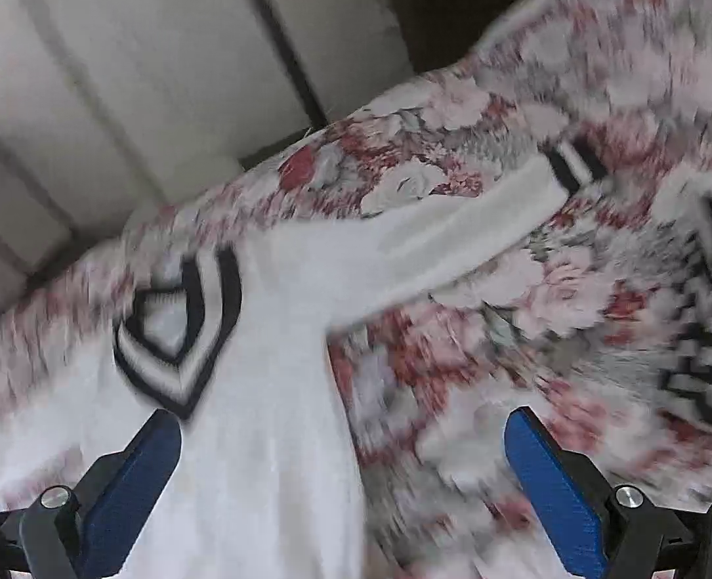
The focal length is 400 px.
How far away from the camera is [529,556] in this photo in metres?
0.18

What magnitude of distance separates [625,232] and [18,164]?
4.064 feet

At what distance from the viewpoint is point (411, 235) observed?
1.353 feet

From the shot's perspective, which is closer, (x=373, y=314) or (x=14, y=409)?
(x=373, y=314)

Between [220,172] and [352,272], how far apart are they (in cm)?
62.0

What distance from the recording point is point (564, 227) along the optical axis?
14.09 inches

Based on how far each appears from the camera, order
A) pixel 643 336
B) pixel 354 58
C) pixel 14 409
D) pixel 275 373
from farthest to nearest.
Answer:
pixel 354 58 > pixel 14 409 > pixel 275 373 > pixel 643 336

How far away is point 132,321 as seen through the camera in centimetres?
47.8

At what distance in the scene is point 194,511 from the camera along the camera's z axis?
1.029ft

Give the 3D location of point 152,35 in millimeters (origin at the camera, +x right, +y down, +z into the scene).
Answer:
(-448, -572, 684)

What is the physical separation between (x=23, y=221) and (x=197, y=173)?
1.743 ft

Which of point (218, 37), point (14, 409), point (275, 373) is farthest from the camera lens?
point (218, 37)

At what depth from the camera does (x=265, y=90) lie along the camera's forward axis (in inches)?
34.12

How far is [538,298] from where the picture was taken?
328 mm

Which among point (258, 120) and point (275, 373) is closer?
point (275, 373)

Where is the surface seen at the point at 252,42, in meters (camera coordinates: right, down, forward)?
(-0.231, -0.567, 0.776)

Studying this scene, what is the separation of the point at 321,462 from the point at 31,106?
1025 millimetres

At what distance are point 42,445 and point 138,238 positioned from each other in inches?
14.41

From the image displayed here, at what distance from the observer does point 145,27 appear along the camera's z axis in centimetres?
66.6

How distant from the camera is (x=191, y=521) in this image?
0.31m

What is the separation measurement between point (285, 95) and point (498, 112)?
611 millimetres

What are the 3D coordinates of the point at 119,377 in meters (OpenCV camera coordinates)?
(-0.303, 0.112, 0.445)
